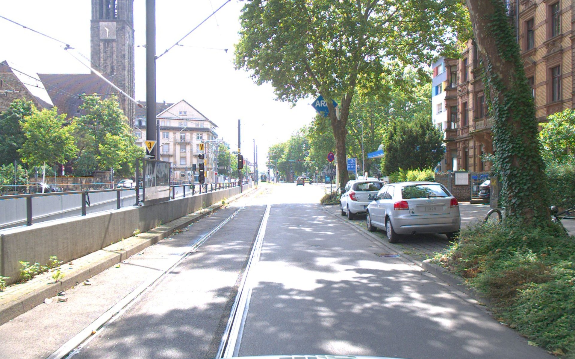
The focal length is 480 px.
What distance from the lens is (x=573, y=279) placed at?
4.96 metres

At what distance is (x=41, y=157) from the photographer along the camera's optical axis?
43018 mm

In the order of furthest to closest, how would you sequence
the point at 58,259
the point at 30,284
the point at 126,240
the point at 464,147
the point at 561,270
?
the point at 464,147 > the point at 126,240 > the point at 58,259 > the point at 30,284 > the point at 561,270

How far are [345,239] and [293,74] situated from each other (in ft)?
83.2

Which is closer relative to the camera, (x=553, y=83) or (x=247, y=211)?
(x=247, y=211)

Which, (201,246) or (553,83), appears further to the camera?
(553,83)

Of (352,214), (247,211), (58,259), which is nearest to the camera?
(58,259)

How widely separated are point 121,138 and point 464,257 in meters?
71.3

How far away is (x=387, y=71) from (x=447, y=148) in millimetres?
17714

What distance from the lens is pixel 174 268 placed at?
835 centimetres

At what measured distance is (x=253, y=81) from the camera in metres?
33.6

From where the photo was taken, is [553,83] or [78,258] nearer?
[78,258]

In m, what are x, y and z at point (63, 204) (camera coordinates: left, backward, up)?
(12.22, -25.87, -1.40)

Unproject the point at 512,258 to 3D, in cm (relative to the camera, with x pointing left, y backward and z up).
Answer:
(-305, -670, -108)

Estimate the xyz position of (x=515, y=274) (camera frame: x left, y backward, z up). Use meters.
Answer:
(-2.69, -5.83, -1.12)

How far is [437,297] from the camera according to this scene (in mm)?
6345

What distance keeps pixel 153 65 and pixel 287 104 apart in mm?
23903

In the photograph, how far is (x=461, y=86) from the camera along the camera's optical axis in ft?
137

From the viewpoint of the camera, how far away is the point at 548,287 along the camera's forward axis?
4.96 meters

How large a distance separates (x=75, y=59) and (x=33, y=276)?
892cm

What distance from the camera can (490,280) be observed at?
626cm

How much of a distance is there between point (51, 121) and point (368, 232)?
3892 centimetres

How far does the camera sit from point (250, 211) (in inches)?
902
